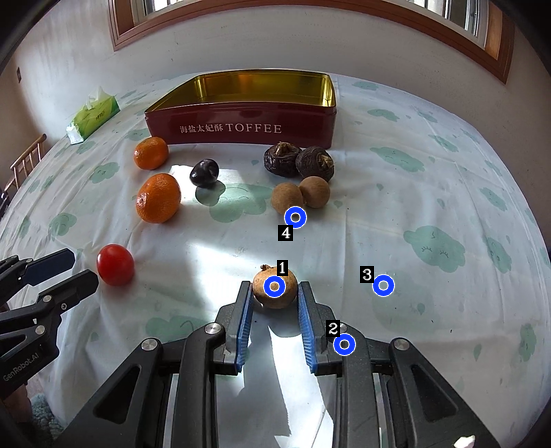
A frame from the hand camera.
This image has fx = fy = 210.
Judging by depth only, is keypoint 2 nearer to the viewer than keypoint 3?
yes
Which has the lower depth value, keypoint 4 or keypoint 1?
keypoint 1
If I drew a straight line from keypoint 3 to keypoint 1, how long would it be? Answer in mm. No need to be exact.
77 millimeters
